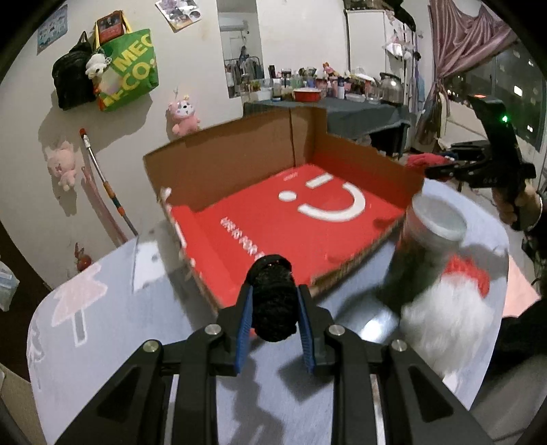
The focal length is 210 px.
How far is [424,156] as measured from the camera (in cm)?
22.6

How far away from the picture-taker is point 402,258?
0.16 m

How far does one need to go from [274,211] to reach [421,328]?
0.27 metres

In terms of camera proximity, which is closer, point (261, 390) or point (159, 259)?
point (261, 390)

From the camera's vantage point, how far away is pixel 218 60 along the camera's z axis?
905mm

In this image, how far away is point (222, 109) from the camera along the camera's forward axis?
1.13 meters

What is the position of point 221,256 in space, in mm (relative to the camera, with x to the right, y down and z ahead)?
(-72, 26, 281)

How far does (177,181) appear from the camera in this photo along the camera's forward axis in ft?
1.01

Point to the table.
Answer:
[102, 325]

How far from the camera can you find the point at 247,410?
5.66 inches

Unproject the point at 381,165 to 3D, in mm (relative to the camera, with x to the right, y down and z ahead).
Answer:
(198, -133, 337)

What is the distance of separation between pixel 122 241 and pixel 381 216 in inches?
56.21

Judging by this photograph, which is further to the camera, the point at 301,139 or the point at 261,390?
the point at 301,139

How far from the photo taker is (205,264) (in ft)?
0.79

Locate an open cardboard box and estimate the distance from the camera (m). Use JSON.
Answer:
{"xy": [246, 164], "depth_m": 0.375}

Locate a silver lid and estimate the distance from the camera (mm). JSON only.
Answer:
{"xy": [434, 223], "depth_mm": 124}

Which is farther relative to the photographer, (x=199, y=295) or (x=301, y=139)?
(x=301, y=139)

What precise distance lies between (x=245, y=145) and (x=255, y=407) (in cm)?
38.4

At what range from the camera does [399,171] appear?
0.31 metres

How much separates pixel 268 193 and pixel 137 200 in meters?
1.11
